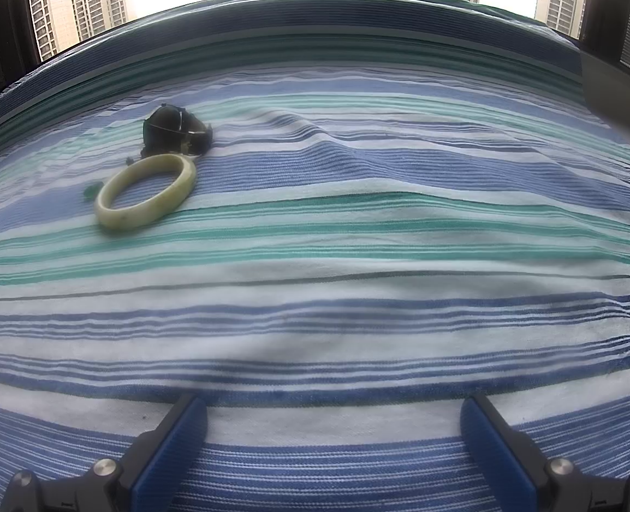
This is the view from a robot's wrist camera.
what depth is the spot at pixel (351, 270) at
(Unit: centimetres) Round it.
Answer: It's 15 centimetres away.
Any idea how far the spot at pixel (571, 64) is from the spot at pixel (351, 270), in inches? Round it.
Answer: Roughly 25 inches in a straight line.
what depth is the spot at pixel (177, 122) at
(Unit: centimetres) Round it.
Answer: The depth is 24 centimetres.
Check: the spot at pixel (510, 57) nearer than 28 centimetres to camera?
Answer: No
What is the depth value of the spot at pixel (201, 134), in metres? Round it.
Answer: Approximately 0.23 metres.
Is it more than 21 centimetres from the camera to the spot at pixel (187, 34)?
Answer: Yes
